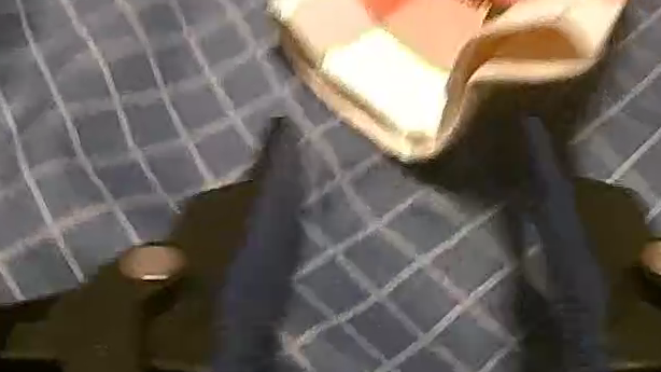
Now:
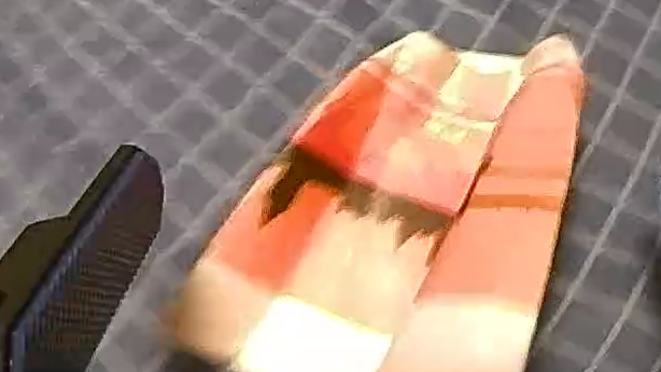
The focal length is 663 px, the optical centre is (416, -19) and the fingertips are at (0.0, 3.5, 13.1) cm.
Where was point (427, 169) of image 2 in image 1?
out of view
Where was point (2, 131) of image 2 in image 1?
out of view
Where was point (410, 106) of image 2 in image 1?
out of view
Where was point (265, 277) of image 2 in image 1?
[374, 6]
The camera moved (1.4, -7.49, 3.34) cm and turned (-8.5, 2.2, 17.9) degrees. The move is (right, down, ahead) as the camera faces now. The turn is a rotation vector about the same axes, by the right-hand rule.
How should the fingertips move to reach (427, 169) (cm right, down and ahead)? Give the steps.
Match in image 1: out of view, so can't triangulate
Depth by eye ≈ 14.8 cm
Right of the camera = (x - centre x) × depth / focal length = (427 - 416) × 14.8 / 663 = 0.2 cm
Down from the camera = (y - centre y) × depth / focal length = (169 - (-19)) × 14.8 / 663 = 4.2 cm
Offset = (right, down, depth) - fingertips = (0.2, 4.2, 14.8) - (0.0, 3.5, 13.1) = (0.2, 0.7, 1.7) cm
Between the fingers? maybe
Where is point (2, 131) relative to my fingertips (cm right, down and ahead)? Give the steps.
Match in image 1: out of view, so can't triangulate
Depth by eye ≈ 14.8 cm
Right of the camera ≈ -11.0 cm
Down from the camera ≈ 4.0 cm
Offset = (right, down, depth) - fingertips = (-11.0, 4.0, 14.8) - (0.0, 3.5, 13.1) = (-11.0, 0.5, 1.7) cm
Between the fingers? no
